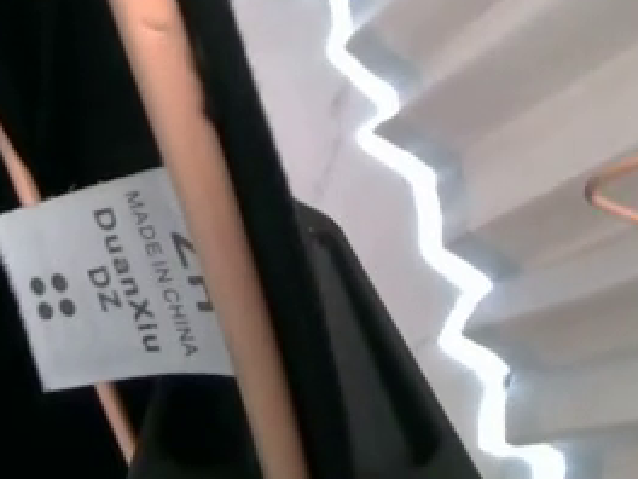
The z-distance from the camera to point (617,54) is 120.8 centimetres.
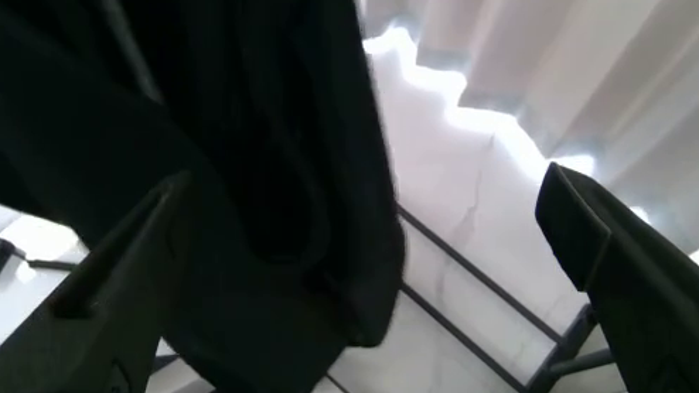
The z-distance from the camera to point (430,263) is 109.5 centimetres.
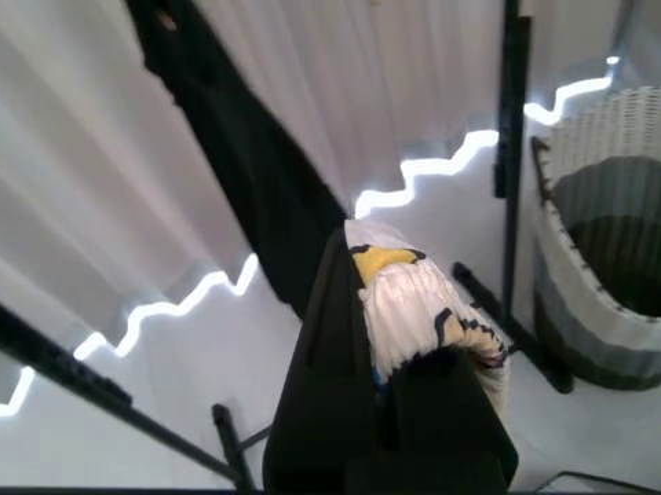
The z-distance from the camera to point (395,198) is 145.8 centimetres.
